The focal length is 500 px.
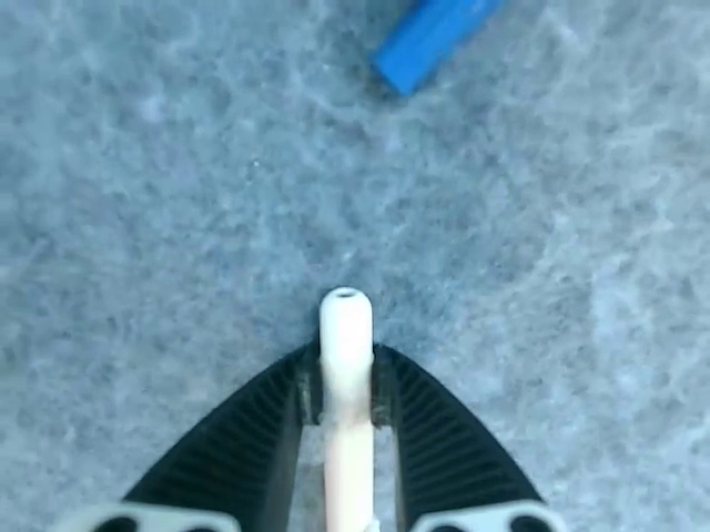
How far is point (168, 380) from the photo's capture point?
0.156 m

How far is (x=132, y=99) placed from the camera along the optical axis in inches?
4.96

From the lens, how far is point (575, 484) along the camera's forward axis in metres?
0.169

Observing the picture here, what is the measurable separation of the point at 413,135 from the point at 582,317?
0.239ft

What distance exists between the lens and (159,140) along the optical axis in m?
0.130

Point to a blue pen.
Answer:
(432,39)

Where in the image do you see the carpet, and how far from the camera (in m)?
[166,223], 0.138 m

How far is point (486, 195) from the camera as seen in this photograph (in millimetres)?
135

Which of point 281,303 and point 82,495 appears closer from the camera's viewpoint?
point 281,303

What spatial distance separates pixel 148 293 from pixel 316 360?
0.183 ft

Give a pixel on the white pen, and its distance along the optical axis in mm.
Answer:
(345,327), 127 mm

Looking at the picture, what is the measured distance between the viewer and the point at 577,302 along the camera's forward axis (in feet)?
0.476

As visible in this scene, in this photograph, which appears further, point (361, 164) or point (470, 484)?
point (361, 164)

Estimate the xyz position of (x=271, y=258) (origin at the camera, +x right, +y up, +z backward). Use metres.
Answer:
(-0.028, 0.002, -0.141)

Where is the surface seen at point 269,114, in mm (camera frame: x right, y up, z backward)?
(-25, 39, -127)

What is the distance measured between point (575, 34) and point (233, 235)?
101 mm

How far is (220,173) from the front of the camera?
0.435 ft

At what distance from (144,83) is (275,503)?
0.102 m

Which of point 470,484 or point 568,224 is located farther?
point 568,224

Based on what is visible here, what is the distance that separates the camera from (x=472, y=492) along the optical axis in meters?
0.083
